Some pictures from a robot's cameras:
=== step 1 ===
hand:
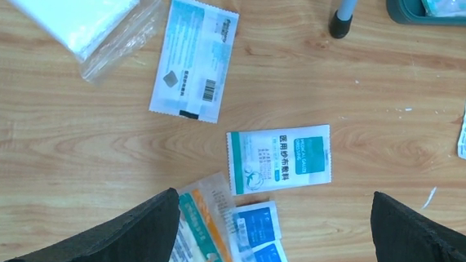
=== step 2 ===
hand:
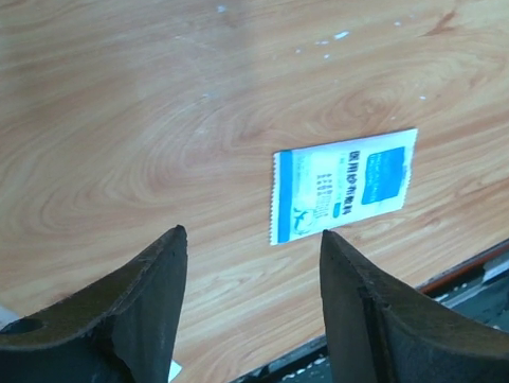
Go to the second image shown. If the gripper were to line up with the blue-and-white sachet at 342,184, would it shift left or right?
right
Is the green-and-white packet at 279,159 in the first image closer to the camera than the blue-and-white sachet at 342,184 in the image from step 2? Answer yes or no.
no
